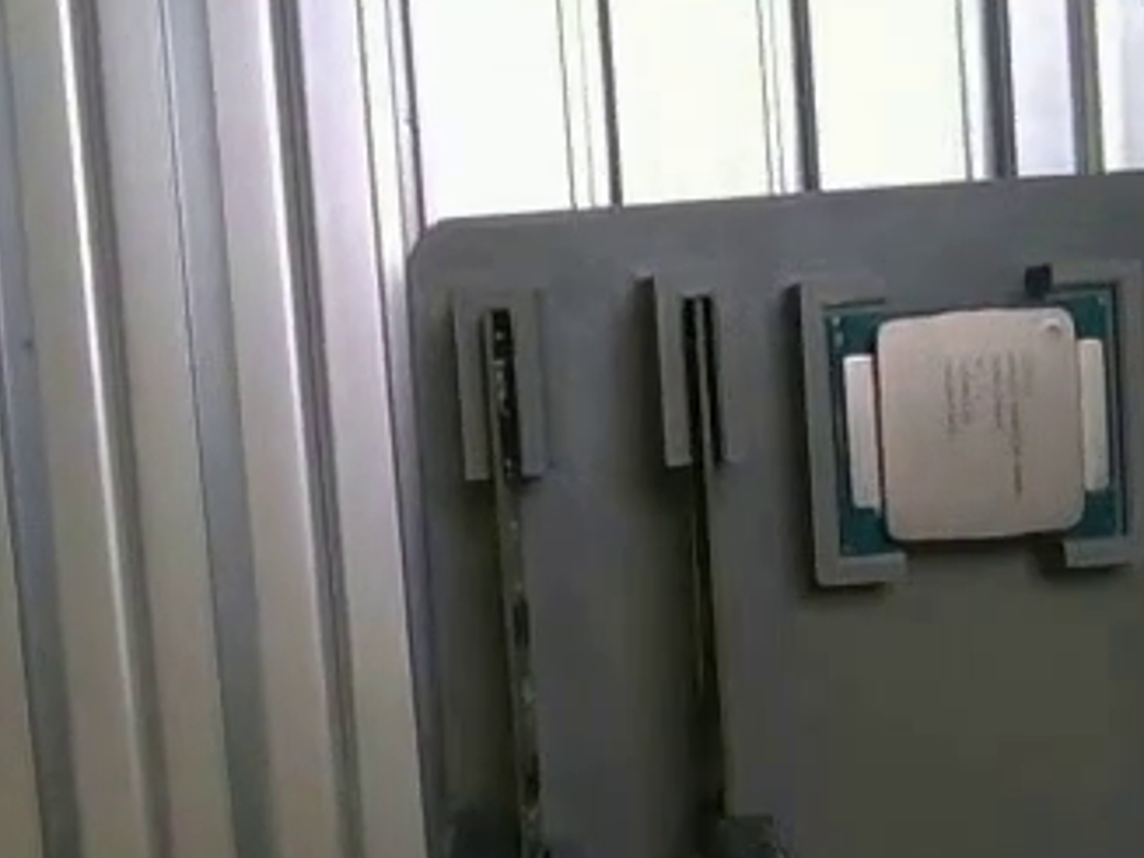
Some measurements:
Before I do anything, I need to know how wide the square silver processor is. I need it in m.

0.038

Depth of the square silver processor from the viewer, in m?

0.255

